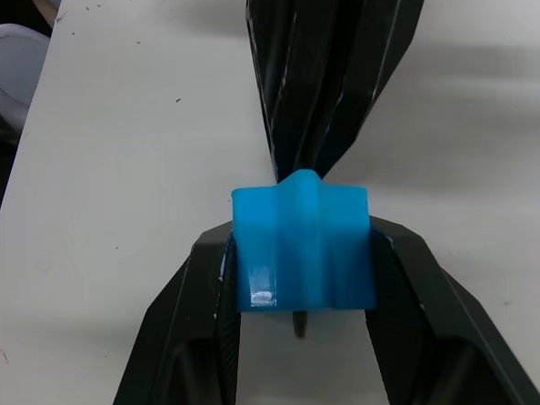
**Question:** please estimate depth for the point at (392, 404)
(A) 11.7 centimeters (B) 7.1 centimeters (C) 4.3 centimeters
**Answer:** B

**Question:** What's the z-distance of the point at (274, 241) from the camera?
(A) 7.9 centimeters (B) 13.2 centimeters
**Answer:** A

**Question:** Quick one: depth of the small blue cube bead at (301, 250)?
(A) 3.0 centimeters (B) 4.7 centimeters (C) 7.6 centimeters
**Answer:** C

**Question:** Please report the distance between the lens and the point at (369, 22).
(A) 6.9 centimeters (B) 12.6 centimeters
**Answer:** A

